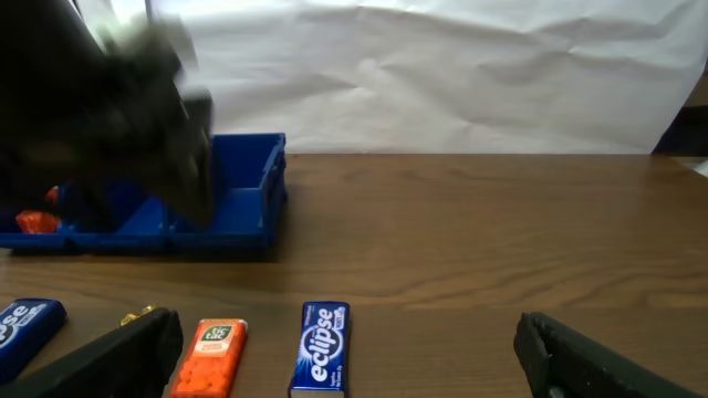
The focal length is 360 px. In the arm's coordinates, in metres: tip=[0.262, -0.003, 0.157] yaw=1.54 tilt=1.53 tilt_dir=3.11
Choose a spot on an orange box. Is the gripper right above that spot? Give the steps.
Orange box: at (207, 370)
Where the gripper would land: below the image
Error right in the image ~ -0.105 m
Error up in the image ~ 0.085 m
Image right, in the arm's axes = (cos(yaw), sin(yaw)) = (cos(1.54), sin(1.54)) = (0.031, 1.000)
Image up, in the arm's axes = (-sin(yaw), cos(yaw)) = (-1.000, 0.031)
Move = error right * image right + error up * image up = -0.105 * (0.031, 1.000) + 0.085 * (-1.000, 0.031) = (-0.088, -0.102) m
Goal = tip + move = (0.262, -0.003) + (-0.088, -0.102) = (0.174, -0.105) m
Distance to move = sqrt((-0.088)**2 + (-0.102)**2) = 0.135 m
Lined up (within 0.02 m)? 0.135 >= 0.02, so no
